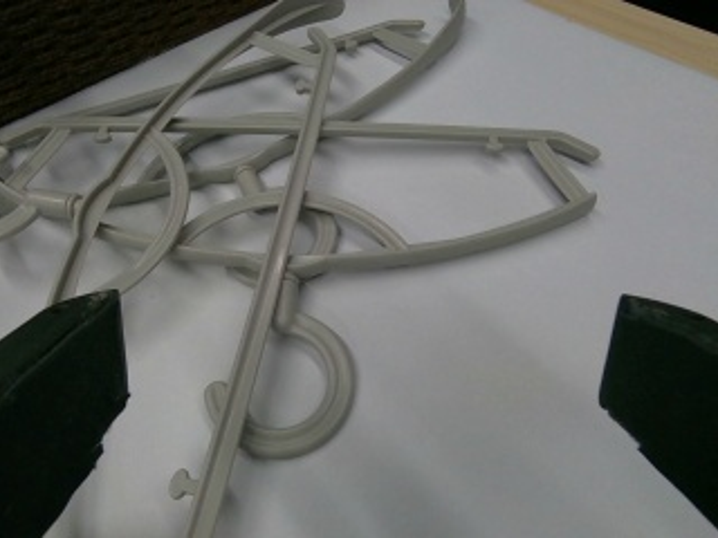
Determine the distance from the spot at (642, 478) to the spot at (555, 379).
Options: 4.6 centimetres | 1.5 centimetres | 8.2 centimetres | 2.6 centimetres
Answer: 4.6 centimetres
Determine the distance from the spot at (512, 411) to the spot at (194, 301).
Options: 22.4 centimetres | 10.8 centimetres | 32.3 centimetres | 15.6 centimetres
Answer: 15.6 centimetres
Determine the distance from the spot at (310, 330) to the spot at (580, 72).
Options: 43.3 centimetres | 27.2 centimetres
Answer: 27.2 centimetres
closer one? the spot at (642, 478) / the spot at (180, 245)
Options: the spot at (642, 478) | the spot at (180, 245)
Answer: the spot at (642, 478)
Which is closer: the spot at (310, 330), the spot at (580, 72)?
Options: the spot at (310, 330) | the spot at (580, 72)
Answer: the spot at (310, 330)
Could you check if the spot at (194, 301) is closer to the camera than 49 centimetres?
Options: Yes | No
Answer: Yes
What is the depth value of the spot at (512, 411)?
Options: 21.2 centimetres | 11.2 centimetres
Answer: 21.2 centimetres
